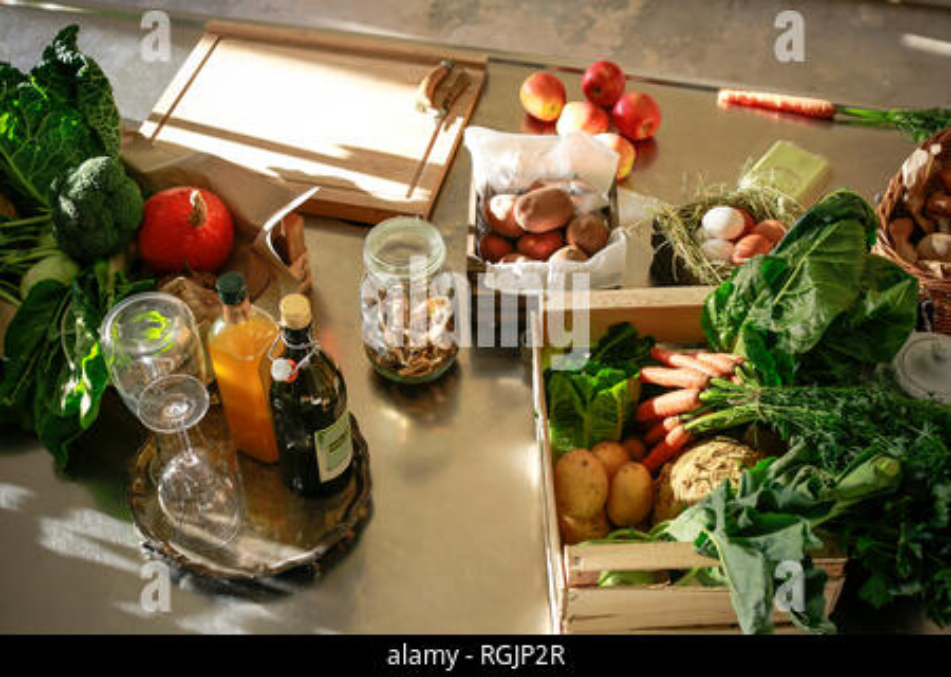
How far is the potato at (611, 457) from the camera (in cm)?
110.9
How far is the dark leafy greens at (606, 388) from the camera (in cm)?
113.3
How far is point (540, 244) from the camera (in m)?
1.283
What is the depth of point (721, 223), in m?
1.287
